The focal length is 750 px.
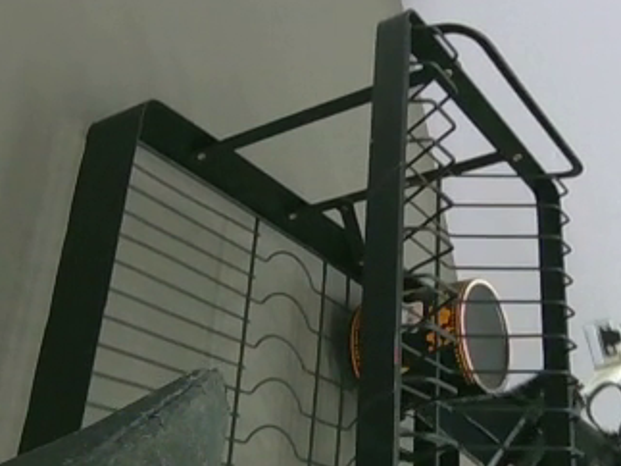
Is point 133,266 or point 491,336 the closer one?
point 133,266

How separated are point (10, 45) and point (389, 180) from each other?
0.275 meters

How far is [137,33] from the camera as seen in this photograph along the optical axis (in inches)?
22.57

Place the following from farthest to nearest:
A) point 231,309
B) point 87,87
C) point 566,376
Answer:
point 231,309
point 87,87
point 566,376

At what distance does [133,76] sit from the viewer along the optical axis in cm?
56.0

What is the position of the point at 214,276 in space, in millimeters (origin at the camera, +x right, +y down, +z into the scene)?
(-67, 32, 555)

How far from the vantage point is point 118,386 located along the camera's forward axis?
470mm

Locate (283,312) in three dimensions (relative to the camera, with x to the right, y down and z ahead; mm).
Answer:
(-20, 64, 608)

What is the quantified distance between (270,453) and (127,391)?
133 mm

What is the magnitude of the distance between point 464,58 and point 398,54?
650 millimetres

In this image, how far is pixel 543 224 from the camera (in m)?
0.502

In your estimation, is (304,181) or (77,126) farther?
(304,181)

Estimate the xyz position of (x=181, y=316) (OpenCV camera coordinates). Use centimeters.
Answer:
(-8.4, 5.7, 52.0)

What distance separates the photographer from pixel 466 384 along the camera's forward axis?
0.610 meters

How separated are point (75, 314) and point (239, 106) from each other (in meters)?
0.277

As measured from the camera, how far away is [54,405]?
0.406 m

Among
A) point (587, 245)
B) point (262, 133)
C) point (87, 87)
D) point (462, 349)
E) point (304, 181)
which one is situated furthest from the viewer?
point (587, 245)

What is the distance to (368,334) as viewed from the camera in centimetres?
30.5

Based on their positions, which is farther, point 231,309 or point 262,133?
point 231,309

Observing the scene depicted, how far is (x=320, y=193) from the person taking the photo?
2.354 feet

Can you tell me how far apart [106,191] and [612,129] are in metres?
0.639

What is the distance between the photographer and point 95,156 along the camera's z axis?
48.0cm

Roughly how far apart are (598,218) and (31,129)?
0.651 m
